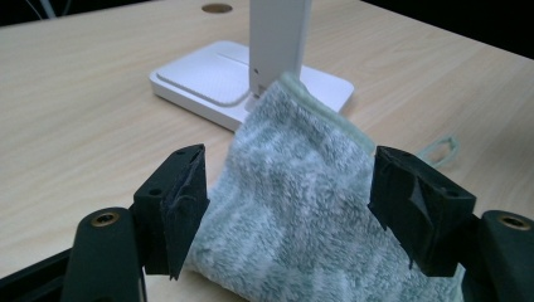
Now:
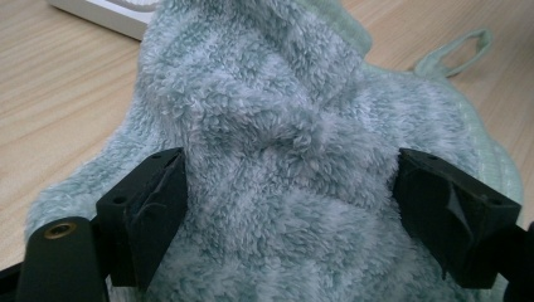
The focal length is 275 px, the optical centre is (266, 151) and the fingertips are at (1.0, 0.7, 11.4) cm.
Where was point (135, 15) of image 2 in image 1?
[218, 109]
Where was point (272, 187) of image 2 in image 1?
[317, 220]
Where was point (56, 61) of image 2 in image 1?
[161, 134]
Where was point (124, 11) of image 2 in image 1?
[210, 106]
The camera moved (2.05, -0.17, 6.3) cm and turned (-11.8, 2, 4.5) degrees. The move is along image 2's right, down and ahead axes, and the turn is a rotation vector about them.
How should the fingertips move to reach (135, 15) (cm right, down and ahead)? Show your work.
Match in image 1: (218, 109)
Lens distortion: small
Corrected for the turn = (218, 109) rotated by (11.8, -2, -4.5) degrees = (199, 52)
Parallax in x = 199 − 135 = 64 px
Pixels from centre = 199 − 266 = -67 px
Depth = (focal length × move right − pixels from centre × move ahead) ÷ parallax = (275 × 2.05 − (-67) × 6.3) ÷ 64 = (563.75 − (-422.1)) ÷ 64 = 985.85 ÷ 64 = 15.4 cm
Right of the camera = (x − centre x) × depth ÷ focal length = (135 − 266) × 15.4 ÷ 275 = -7.3 cm
Down from the camera = (y − centre y) × depth ÷ focal length = (15 − 151) × 15.4 ÷ 275 = -7.6 cm
From the fingertips = (right, down, depth) − fingertips = (-7.3, -7.6, 15.4) − (1.0, 0.7, 11.4) = (-8.3, -8.3, 4.0) cm
Would the fingertips close on that exact spot? no
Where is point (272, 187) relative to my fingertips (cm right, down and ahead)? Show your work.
Match in image 1: (317, 220)
Lens distortion: small
Corrected for the turn = (317, 220) rotated by (11.8, -2, -4.5) degrees = (309, 158)
Parallax in x = 309 − 272 = 37 px
Pixels from centre = 309 − 266 = 43 px
Depth = (focal length × move right − pixels from centre × move ahead) ÷ parallax = (275 × 2.05 − 43 × 6.3) ÷ 37 = (563.75 − 270.9) ÷ 37 = 292.85 ÷ 37 = 7.9 cm
Right of the camera = (x − centre x) × depth ÷ focal length = (272 − 266) × 7.9 ÷ 275 = 0.2 cm
Down from the camera = (y − centre y) × depth ÷ focal length = (187 − 151) × 7.9 ÷ 275 = 1.0 cm
From the fingertips = (right, down, depth) − fingertips = (0.2, 1.0, 7.9) − (1.0, 0.7, 11.4) = (-0.8, 0.3, -3.5) cm
Would the fingertips close on that exact spot? maybe
